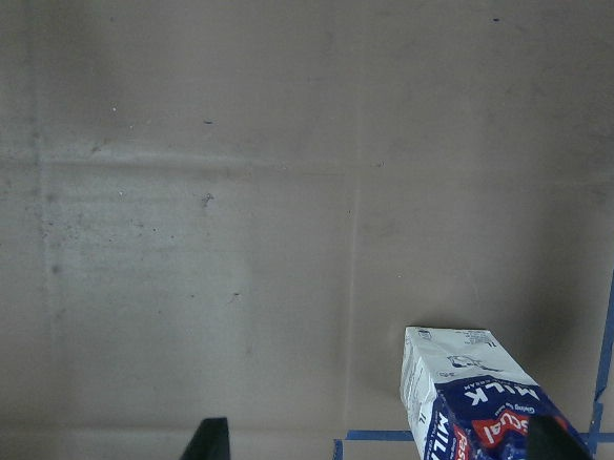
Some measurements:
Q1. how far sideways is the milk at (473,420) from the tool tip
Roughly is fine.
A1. 6 cm to the right

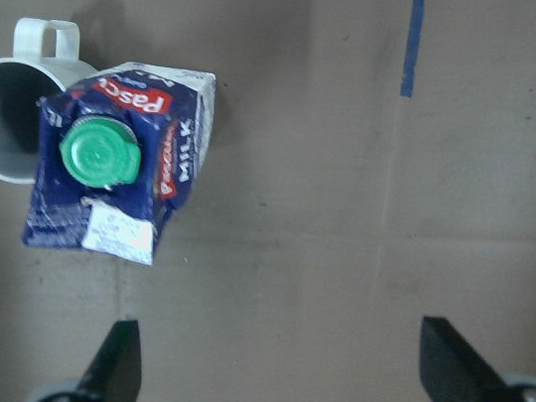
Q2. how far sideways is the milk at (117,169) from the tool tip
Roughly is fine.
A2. 7 cm to the left

